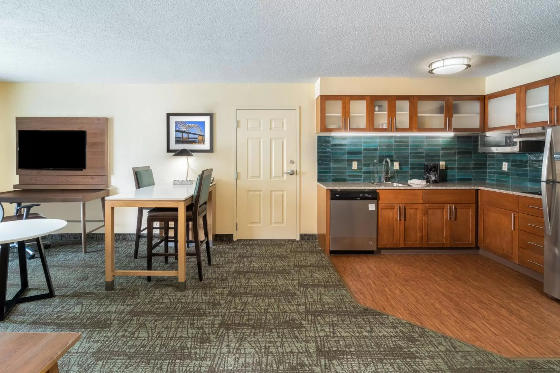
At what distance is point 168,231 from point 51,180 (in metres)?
2.14

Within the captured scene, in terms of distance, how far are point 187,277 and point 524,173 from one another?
13.4 ft

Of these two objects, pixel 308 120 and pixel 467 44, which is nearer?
pixel 467 44

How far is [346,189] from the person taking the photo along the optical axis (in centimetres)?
397

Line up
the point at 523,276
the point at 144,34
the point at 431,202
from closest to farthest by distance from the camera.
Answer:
the point at 144,34 < the point at 523,276 < the point at 431,202

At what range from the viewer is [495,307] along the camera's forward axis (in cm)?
260

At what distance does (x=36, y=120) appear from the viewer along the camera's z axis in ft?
15.0

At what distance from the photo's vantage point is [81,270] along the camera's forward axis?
3463mm

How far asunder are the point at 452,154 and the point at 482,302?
2495mm

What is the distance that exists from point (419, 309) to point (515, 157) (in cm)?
271

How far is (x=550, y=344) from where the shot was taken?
2078 mm

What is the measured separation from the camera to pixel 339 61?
140 inches

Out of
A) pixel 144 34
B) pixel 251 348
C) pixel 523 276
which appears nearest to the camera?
pixel 251 348

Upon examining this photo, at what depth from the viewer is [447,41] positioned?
2.96 m

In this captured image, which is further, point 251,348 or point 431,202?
point 431,202

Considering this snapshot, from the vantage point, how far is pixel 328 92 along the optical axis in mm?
4266

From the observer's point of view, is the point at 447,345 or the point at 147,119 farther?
the point at 147,119

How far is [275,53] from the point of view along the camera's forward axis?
3301 millimetres

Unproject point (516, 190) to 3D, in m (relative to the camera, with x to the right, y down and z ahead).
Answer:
(2.52, 0.04, 3.42)

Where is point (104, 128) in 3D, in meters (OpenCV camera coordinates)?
(-2.51, -0.82, 4.60)

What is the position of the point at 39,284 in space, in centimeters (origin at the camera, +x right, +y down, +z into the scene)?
(-228, 93, 305)

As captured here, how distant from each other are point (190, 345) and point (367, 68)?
3417 mm

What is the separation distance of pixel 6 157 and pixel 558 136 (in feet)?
21.3
